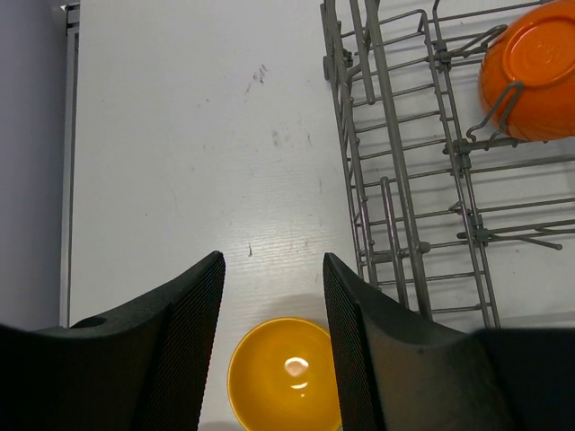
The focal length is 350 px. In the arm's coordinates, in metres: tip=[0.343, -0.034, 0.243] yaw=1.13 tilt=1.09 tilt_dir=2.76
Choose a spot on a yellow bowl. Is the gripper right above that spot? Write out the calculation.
Yellow bowl: at (282, 388)
Spot straight below the gripper: (307, 279)
Offset right in the picture ≈ -0.023 m
Offset up in the picture ≈ -0.106 m
Picture right, in the arm's axes = (cos(yaw), sin(yaw)) = (cos(1.13), sin(1.13)) = (0.427, 0.904)
Picture up, in the arm's axes = (-sin(yaw), cos(yaw)) = (-0.904, 0.427)
Move = offset right × picture right + offset up × picture up = -0.023 × (0.427, 0.904) + (-0.106) × (-0.904, 0.427) = (0.086, -0.066) m
Target = tip + move = (0.343, -0.034) + (0.086, -0.066) = (0.429, -0.100) m
Distance to move = √(0.086² + (-0.066)²) = 0.108 m
Lined up (within 0.02 m)? 0.108 ≥ 0.02, so no
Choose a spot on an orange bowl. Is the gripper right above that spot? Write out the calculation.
Orange bowl: at (532, 53)
Spot straight below the gripper: (307, 279)
Offset right in the picture ≈ 0.183 m
Offset up in the picture ≈ 0.170 m
Picture right, in the arm's axes = (cos(yaw), sin(yaw)) = (cos(1.13), sin(1.13)) = (0.427, 0.904)
Picture up, in the arm's axes = (-sin(yaw), cos(yaw)) = (-0.904, 0.427)
Move = offset right × picture right + offset up × picture up = 0.183 × (0.427, 0.904) + 0.170 × (-0.904, 0.427) = (-0.076, 0.238) m
Target = tip + move = (0.343, -0.034) + (-0.076, 0.238) = (0.267, 0.204) m
Distance to move = √((-0.076)² + 0.238²) = 0.250 m
Lined up (within 0.02 m)? 0.250 ≥ 0.02, so no
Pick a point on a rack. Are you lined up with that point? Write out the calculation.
Rack: at (436, 48)
Spot straight below the gripper: (307, 279)
Offset right in the picture ≈ 0.139 m
Offset up in the picture ≈ 0.242 m
Picture right, in the arm's axes = (cos(yaw), sin(yaw)) = (cos(1.13), sin(1.13)) = (0.427, 0.904)
Picture up, in the arm's axes = (-sin(yaw), cos(yaw)) = (-0.904, 0.427)
Move = offset right × picture right + offset up × picture up = 0.139 × (0.427, 0.904) + 0.242 × (-0.904, 0.427) = (-0.159, 0.229) m
Target = tip + move = (0.343, -0.034) + (-0.159, 0.229) = (0.184, 0.195) m
Distance to move = √((-0.159)² + 0.229²) = 0.279 m
Lined up (within 0.02 m)? 0.279 ≥ 0.02, so no
